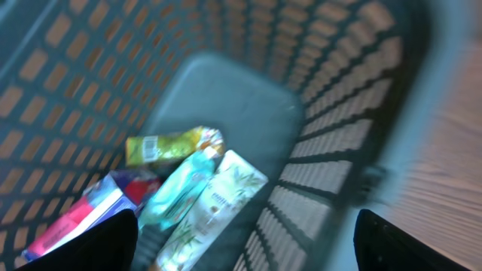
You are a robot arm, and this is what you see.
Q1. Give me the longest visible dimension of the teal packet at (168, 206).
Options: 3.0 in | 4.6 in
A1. 4.6 in

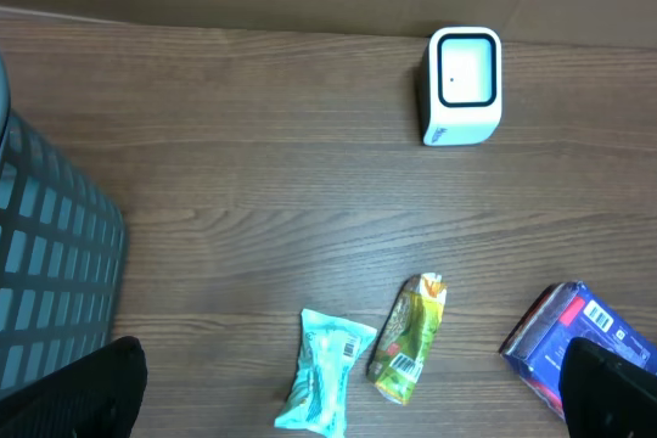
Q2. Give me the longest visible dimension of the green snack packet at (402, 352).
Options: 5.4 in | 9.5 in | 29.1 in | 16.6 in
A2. 5.4 in

